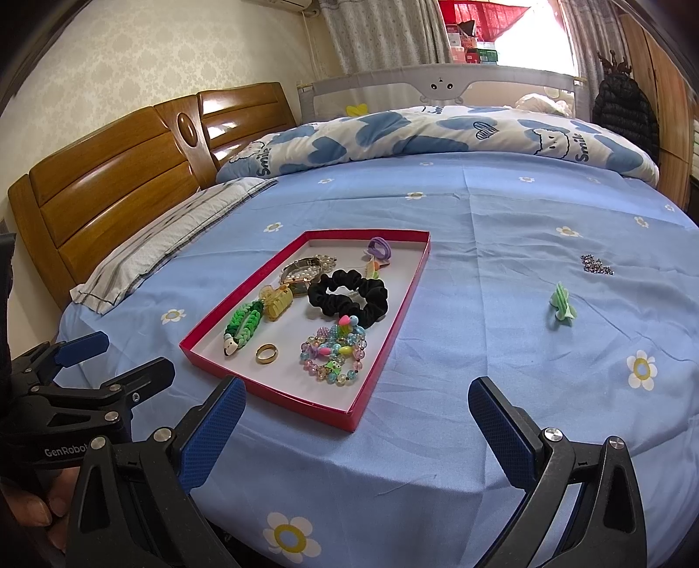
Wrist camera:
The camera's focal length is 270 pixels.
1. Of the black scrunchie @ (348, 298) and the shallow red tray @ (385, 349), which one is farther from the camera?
The black scrunchie.
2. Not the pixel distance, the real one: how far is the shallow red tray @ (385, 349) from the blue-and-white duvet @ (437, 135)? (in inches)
Straight line: 34.4 in.
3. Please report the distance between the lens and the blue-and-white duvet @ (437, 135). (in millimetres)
780 mm, roughly.
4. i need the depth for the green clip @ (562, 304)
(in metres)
About 0.215 m from the camera.
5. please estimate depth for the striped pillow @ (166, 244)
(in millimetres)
Its depth is about 575 mm.
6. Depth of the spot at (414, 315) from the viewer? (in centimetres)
27.0 cm, roughly.
